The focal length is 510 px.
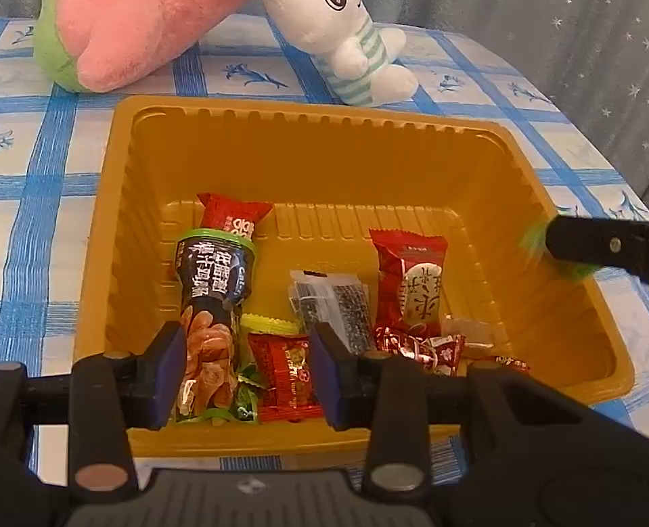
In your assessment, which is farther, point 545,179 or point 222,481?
point 545,179

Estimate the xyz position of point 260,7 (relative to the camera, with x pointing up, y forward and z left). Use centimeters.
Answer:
(32.5, 58.0, 7.4)

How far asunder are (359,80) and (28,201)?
29.0 centimetres

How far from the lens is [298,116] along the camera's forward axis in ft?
1.002

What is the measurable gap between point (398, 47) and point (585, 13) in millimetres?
653

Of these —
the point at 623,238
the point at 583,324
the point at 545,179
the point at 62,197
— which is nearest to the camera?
the point at 623,238

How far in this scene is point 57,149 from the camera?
0.336m

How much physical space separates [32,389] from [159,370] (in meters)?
0.026

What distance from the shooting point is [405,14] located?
678 millimetres

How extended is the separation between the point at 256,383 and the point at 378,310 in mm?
89

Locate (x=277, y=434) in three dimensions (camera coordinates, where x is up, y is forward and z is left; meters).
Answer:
(-0.064, 0.179, 0.016)

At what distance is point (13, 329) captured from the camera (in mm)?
237

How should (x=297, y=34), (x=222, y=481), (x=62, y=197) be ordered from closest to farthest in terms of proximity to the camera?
(x=222, y=481) < (x=62, y=197) < (x=297, y=34)

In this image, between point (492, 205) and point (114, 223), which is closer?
point (114, 223)

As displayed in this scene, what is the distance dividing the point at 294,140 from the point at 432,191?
0.115 metres

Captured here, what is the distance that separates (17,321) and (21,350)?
0.019m

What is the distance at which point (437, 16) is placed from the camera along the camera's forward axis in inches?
28.37

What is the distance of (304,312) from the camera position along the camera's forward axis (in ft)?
0.875

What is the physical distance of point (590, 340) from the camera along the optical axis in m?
0.258

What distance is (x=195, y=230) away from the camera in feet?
0.918

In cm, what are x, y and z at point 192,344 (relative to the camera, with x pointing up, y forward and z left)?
(-4.0, 23.6, 6.3)

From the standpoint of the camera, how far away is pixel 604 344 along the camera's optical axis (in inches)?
9.78

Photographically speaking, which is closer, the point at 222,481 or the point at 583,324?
the point at 222,481
